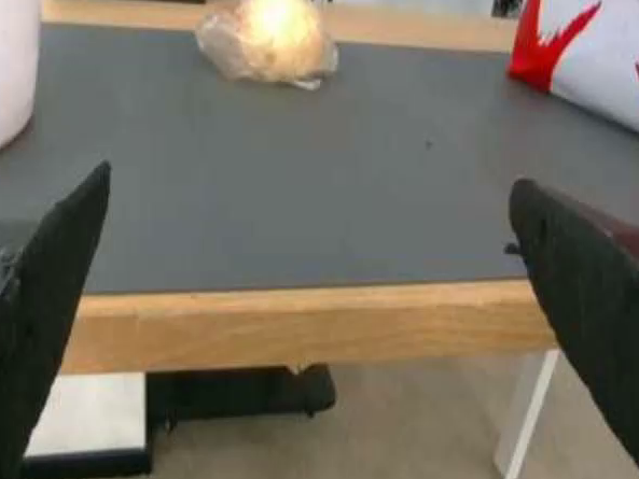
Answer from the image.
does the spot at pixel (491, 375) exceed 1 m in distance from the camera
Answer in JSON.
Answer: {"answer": true}
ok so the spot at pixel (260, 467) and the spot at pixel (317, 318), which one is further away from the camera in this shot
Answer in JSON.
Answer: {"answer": "spot at pixel (260, 467)"}
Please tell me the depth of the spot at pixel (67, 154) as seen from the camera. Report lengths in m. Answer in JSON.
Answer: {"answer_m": 0.284}
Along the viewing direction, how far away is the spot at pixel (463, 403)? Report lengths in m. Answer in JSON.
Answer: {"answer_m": 1.444}
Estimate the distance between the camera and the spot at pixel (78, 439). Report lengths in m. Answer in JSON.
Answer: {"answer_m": 1.041}
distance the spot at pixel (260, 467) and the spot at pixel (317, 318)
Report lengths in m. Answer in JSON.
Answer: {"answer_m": 1.016}
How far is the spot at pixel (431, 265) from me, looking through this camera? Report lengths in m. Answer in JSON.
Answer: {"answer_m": 0.259}
